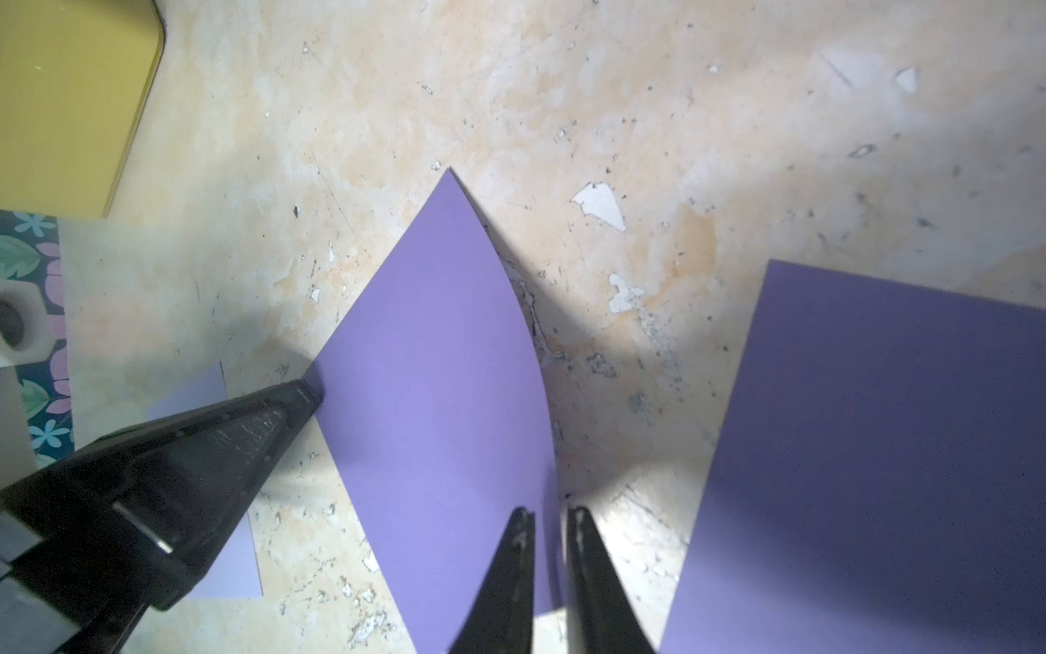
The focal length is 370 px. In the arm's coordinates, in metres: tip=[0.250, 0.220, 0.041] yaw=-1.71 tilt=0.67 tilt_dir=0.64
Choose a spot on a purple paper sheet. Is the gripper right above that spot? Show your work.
Purple paper sheet: at (869, 539)
Where the gripper would land: (589, 477)
Error right in the image ≈ 0.073 m
Error up in the image ≈ 0.000 m
Image right, in the arm's axes = (cos(yaw), sin(yaw)) = (cos(-1.71), sin(-1.71)) = (-0.139, -0.990)
Image up, in the arm's axes = (-sin(yaw), cos(yaw)) = (0.990, -0.139)
Move = error right × image right + error up × image up = 0.073 × (-0.139, -0.990) + 0.000 × (0.990, -0.139) = (-0.010, -0.072) m
Target = tip + move = (0.250, 0.220) + (-0.010, -0.072) = (0.240, 0.148) m
Length of the move = √((-0.010)² + (-0.072)²) = 0.073 m
Lined up (within 0.02 m)? 0.073 ≥ 0.02, so no
